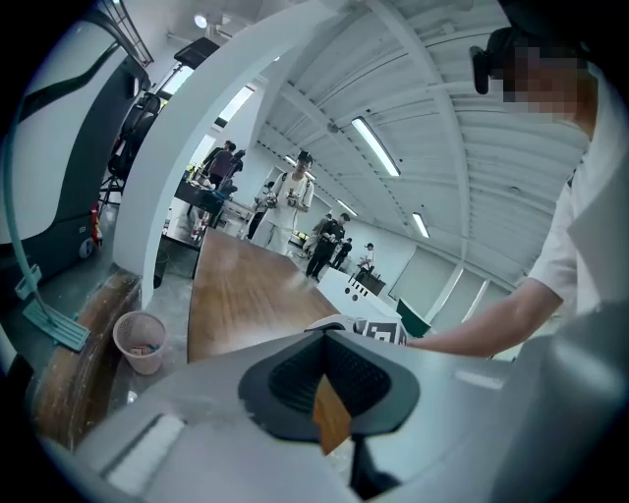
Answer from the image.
Next: point column 368, row 323 or point column 439, row 195, which is closer to the camera?
Answer: point column 368, row 323
Need to know the nearer one: point column 398, row 133 or point column 442, row 182.
Answer: point column 398, row 133
Is point column 198, row 246 in excess of 2 ft from the lens?
Answer: yes
